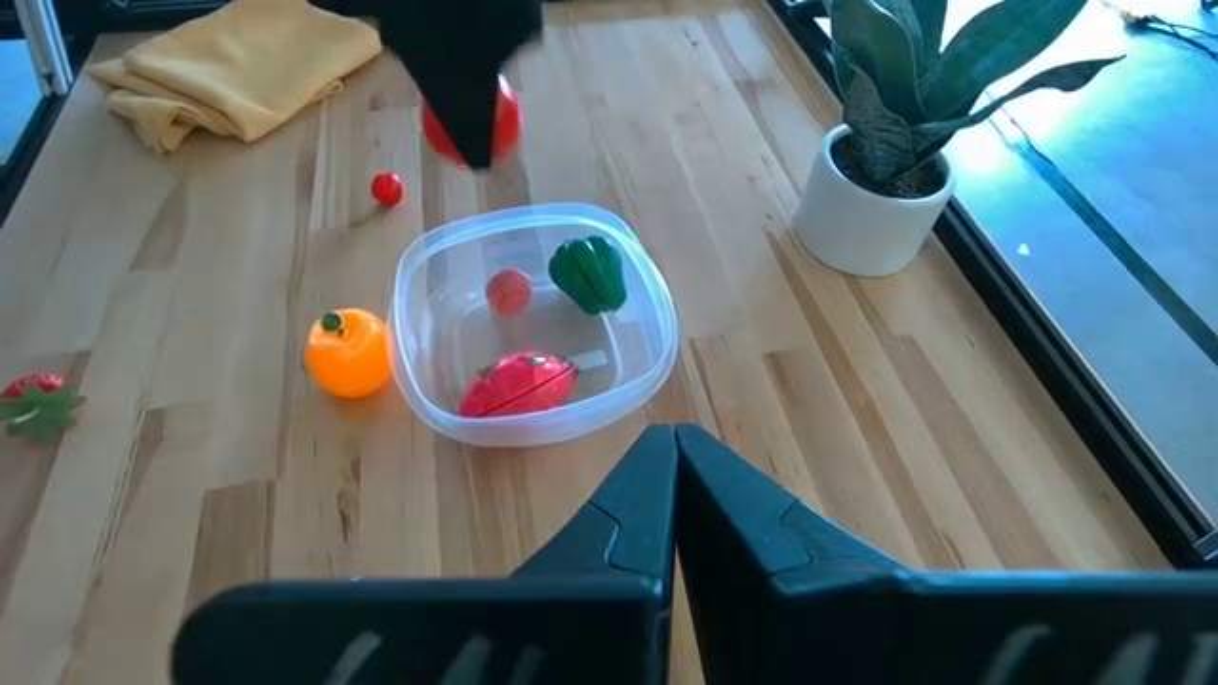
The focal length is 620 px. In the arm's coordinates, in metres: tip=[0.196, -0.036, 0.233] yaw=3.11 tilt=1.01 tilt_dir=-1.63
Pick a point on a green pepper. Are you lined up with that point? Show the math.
Green pepper: at (585, 263)
Going straight down, the gripper lands at: (620, 682)
Offset right in the picture: about -0.024 m
Offset up in the picture: about 0.244 m
Picture right, in the arm's axes = (cos(yaw), sin(yaw)) = (cos(3.11), sin(3.11)) = (-1.000, 0.032)
Picture up, in the arm's axes = (-sin(yaw), cos(yaw)) = (-0.032, -1.000)
Move = offset right * picture right + offset up * picture up = -0.024 * (-1.000, 0.032) + 0.244 * (-0.032, -1.000) = (0.016, -0.245) m
New position = tip + move = (0.196, -0.036) + (0.016, -0.245) = (0.212, -0.281) m
Distance to move = sqrt(0.016^2 + (-0.245)^2) = 0.246 m
Lined up (within 0.02 m)? 0.246 >= 0.02, so no
